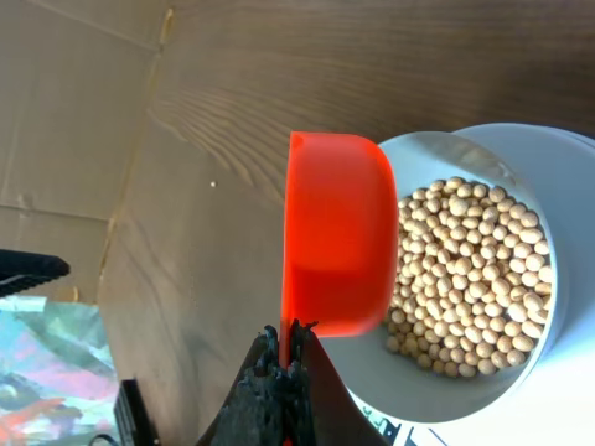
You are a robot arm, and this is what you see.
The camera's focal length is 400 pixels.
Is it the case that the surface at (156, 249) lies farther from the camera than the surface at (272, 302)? yep
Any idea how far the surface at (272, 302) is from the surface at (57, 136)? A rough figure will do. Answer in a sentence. The distance is about 63cm.
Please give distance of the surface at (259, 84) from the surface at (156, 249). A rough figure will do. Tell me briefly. 33cm or so.
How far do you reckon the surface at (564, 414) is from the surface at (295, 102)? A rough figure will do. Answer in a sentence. It comes to 32cm.
